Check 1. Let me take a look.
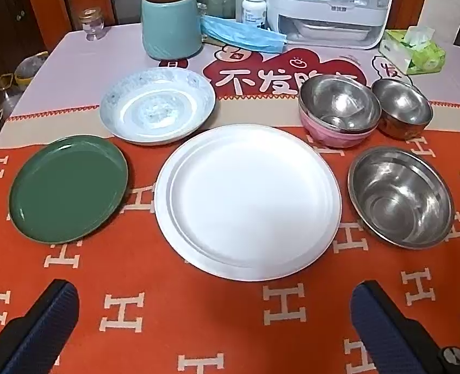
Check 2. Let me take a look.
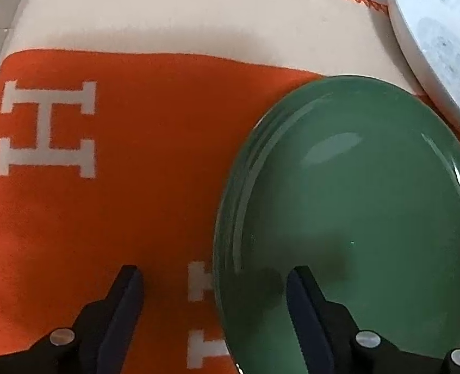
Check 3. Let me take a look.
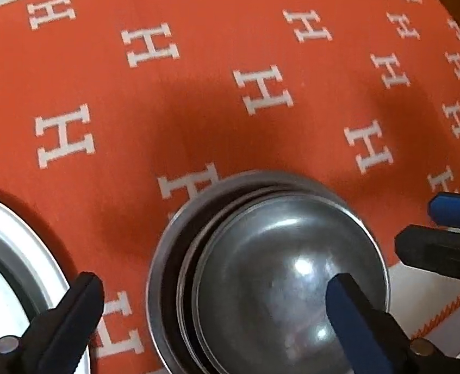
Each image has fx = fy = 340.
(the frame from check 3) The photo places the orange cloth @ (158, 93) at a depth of 26 centimeters.
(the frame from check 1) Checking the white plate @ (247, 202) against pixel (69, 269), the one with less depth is pixel (69, 269).
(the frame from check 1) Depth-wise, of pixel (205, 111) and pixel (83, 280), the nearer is pixel (83, 280).
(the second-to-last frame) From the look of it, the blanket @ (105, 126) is 13 centimeters from the camera.
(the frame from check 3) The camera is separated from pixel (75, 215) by 21 centimeters.
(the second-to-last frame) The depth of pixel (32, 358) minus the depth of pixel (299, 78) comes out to -10 centimeters.
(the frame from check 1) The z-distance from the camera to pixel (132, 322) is 32 centimeters.
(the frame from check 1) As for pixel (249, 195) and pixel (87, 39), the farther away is pixel (87, 39).
